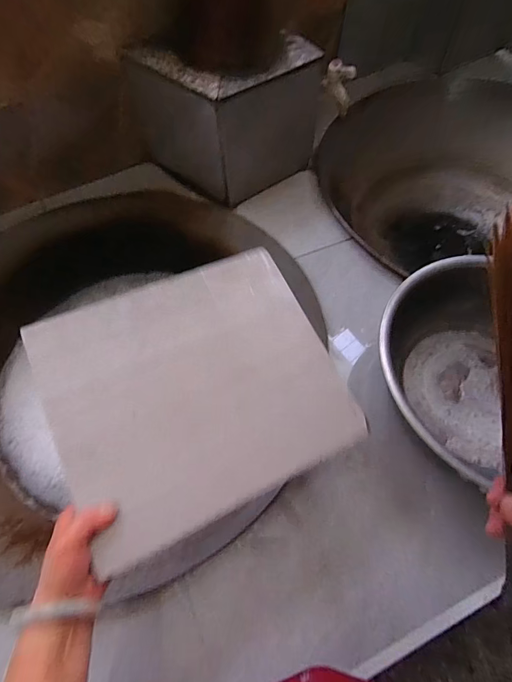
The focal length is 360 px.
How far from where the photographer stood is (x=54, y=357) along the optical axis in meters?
0.390

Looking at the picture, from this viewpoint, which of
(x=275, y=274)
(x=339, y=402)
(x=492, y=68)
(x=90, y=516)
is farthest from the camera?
(x=492, y=68)

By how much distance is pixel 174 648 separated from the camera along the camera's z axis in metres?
0.420

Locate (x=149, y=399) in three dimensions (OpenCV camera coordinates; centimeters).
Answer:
(-12.0, 6.6, 40.0)

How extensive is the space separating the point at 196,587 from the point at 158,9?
1.007 meters

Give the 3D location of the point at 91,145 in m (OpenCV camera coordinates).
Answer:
(-0.376, -0.448, 0.817)

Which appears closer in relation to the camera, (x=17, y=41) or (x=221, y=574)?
(x=221, y=574)

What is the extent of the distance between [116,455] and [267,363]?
19.4 cm

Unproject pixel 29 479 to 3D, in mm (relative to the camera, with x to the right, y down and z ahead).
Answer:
(-403, 247, 636)

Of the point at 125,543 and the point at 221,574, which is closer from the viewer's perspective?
the point at 125,543

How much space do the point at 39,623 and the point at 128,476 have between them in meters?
0.131

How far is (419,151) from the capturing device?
1174 mm

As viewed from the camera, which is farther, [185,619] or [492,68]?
[492,68]

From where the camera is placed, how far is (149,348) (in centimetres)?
41.7

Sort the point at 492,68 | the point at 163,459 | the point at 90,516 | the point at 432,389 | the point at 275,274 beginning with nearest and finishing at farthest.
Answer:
the point at 90,516 < the point at 163,459 < the point at 275,274 < the point at 432,389 < the point at 492,68

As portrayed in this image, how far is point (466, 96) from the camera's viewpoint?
1055 millimetres

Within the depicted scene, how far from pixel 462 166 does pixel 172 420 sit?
120.6cm

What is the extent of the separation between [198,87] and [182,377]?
537 mm

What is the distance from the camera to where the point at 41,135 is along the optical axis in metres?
0.740

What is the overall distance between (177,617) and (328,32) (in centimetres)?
125.9

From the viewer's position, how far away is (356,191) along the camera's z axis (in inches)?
40.93

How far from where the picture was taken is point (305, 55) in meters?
0.688

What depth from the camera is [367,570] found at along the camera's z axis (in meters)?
0.469
